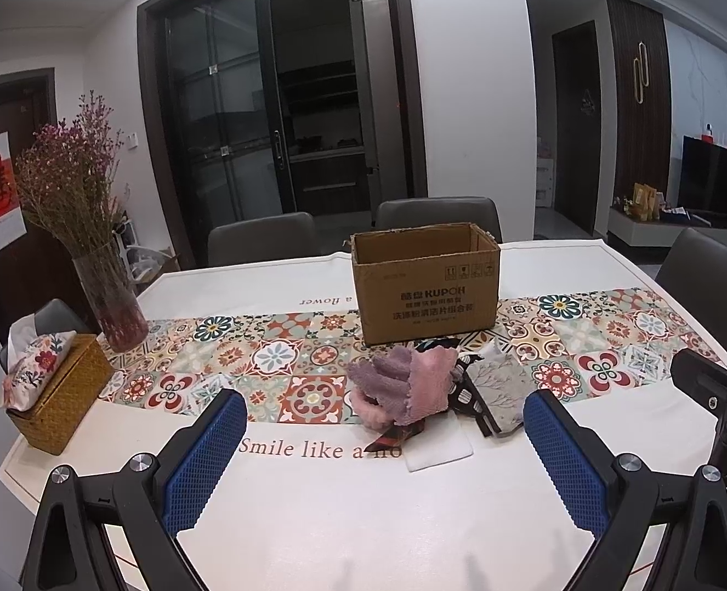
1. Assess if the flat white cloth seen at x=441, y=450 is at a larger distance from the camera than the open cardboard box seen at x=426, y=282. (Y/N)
N
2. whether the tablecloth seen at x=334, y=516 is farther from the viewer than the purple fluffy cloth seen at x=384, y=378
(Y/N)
N
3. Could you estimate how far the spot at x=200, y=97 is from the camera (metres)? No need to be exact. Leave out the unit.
1.54
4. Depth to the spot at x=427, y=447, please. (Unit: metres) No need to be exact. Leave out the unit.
0.38
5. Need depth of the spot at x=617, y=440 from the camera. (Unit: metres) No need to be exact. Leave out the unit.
0.32
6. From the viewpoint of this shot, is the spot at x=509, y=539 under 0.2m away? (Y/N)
N
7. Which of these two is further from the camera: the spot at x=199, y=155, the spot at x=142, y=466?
spot at x=199, y=155
